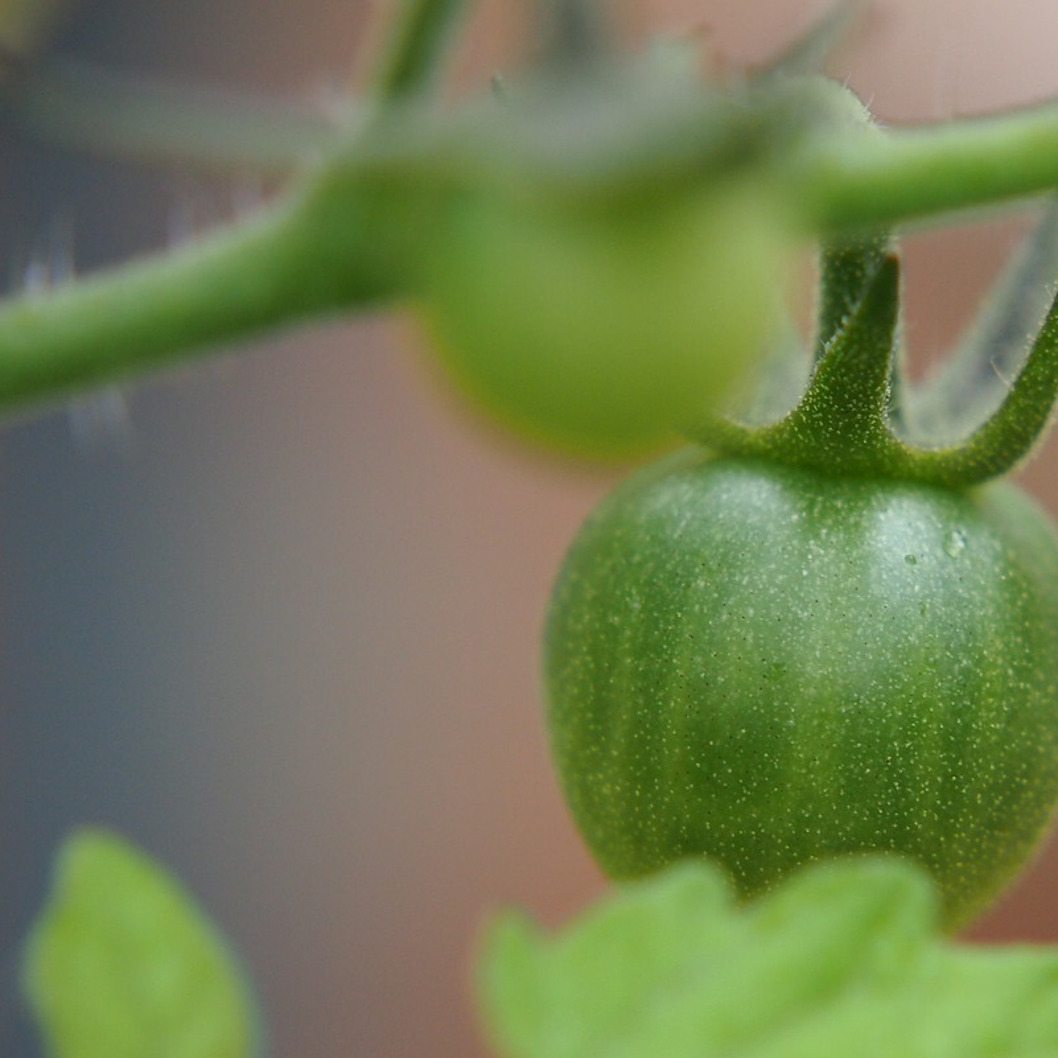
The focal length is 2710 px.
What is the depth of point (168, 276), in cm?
10.6
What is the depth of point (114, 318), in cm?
10.7
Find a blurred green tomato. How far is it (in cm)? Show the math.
Location: (604, 312)
Edge pixels: (431, 336), (779, 288)
Apparent size = √((779 - 431)² + (336 - 288)²) = 351 px
Actual size ≈ 1.2 cm
Distance = focal length · actual size / apparent size = 2710 · 1.2 / 351 = 9.3 cm
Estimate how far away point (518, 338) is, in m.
0.092
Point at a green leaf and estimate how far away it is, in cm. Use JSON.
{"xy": [871, 1056], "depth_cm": 10.4}
